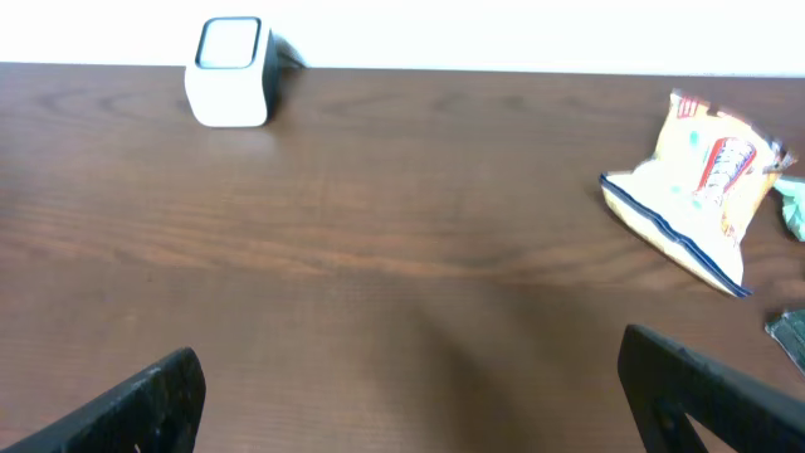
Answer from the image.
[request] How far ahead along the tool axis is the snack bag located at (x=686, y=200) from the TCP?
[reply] 236mm
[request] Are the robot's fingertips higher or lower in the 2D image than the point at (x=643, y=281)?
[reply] lower
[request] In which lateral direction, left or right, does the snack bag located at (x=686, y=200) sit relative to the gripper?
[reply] right
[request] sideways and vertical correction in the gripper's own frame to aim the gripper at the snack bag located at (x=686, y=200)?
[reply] right: 231mm and down: 47mm
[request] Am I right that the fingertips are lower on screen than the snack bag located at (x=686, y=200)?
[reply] yes
